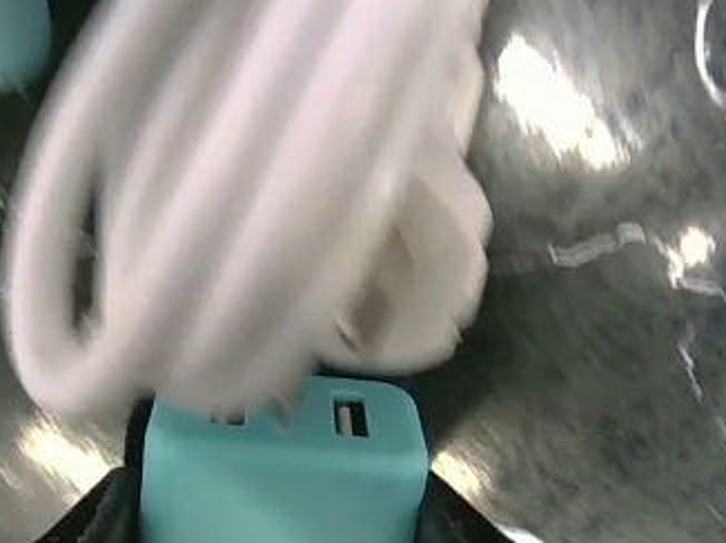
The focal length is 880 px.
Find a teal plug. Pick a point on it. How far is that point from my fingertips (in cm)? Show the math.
Where the fingertips would meet: at (274, 492), depth: about 14.9 cm
Teal plug: at (279, 512), depth: about 12.4 cm
Ahead = object depth - fingertip depth = 12.4 - 14.9 = -2.5 cm
Right of the fingertips: about 0.1 cm
Down from the fingertips: about 0.0 cm
Straight-line distance = sqrt(ahead^2 + right^2 + down^2) = sqrt((-2.5)^2 + 0.1^2 + 0.0^2) = 2.5 cm
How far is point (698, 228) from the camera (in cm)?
12.6
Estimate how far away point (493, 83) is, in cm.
11.7
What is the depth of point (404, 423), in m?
0.128
